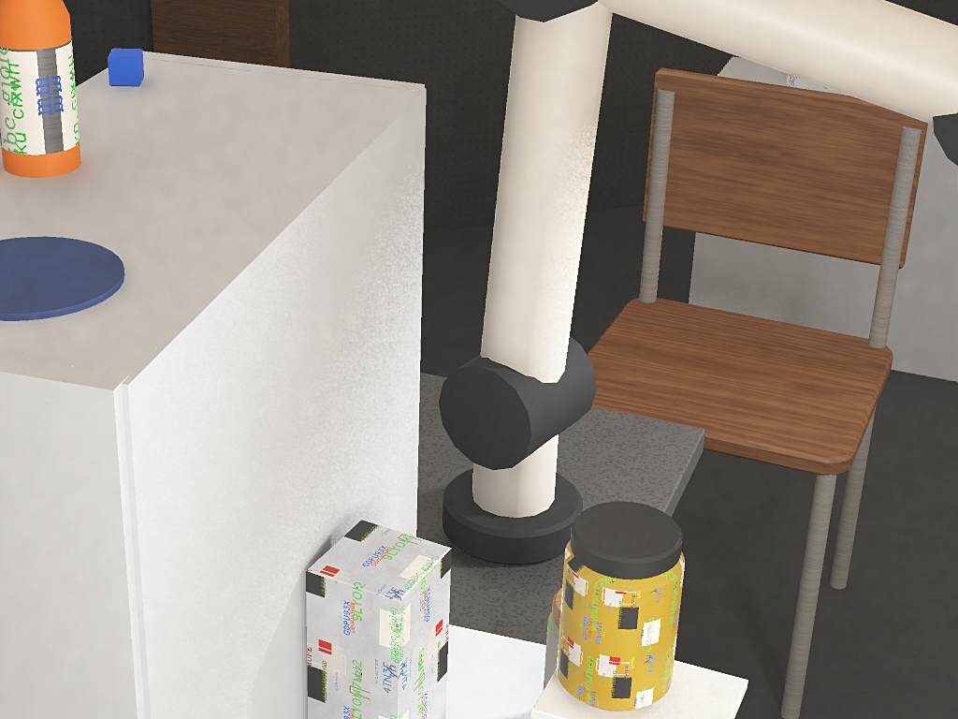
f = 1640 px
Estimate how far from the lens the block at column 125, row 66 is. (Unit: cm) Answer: 117 cm
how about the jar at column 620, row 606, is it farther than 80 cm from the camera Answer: yes
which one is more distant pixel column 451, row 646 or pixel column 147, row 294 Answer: pixel column 451, row 646
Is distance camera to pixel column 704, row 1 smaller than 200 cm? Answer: yes
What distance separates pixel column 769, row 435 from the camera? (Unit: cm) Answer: 233 cm
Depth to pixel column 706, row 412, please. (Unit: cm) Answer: 239 cm
